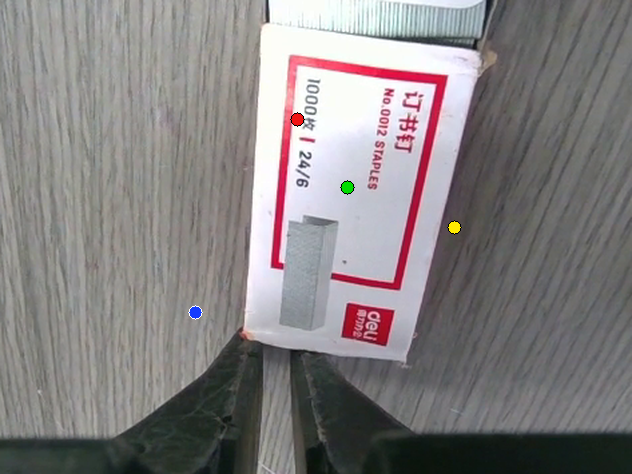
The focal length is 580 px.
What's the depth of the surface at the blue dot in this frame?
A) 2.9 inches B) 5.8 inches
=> B)
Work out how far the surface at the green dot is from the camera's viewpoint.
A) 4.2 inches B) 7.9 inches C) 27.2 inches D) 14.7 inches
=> A)
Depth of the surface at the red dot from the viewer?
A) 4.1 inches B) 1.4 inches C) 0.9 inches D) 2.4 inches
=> A)
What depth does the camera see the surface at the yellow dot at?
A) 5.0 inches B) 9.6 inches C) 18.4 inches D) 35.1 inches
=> A)
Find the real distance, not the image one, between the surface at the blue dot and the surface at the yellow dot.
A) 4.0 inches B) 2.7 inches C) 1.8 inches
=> B)
